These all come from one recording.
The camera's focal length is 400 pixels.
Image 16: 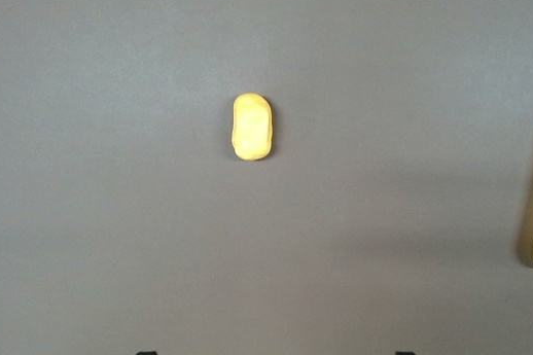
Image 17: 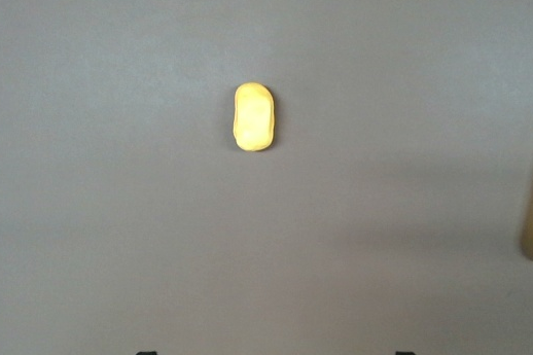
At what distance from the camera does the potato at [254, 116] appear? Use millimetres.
534 millimetres
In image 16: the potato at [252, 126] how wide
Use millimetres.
57 millimetres
